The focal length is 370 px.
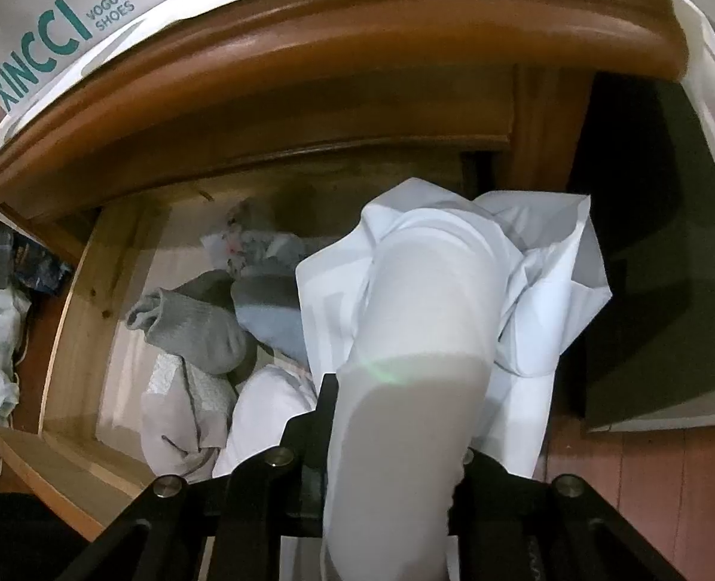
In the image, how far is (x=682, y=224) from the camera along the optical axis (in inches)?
6.35

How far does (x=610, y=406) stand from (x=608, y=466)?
0.681 ft

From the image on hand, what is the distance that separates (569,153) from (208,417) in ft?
0.844

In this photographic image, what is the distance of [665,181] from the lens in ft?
0.583

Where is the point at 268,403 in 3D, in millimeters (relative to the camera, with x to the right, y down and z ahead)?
(-57, 73, 225)

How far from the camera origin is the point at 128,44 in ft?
0.265

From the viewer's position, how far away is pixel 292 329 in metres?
0.239

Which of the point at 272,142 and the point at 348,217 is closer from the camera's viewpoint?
the point at 272,142

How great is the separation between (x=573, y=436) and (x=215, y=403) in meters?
0.446

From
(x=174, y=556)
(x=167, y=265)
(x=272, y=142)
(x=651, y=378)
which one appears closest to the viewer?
(x=174, y=556)

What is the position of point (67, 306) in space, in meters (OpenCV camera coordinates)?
(-0.286, 0.016, 0.281)

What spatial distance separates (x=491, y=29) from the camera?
0.064 m

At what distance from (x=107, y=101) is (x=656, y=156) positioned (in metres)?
0.313

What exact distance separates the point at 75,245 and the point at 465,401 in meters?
0.396

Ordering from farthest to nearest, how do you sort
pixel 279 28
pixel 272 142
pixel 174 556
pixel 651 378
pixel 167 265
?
pixel 167 265, pixel 651 378, pixel 272 142, pixel 279 28, pixel 174 556

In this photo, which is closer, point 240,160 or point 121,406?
point 240,160

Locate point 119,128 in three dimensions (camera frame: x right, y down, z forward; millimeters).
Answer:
(-84, -57, 101)

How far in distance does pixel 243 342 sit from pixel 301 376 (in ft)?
0.162

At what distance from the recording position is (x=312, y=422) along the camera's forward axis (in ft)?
0.317

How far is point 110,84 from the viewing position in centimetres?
9.0

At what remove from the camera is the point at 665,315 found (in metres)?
0.185

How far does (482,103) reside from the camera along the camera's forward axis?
0.387ft

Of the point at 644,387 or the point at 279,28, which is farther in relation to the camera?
the point at 644,387
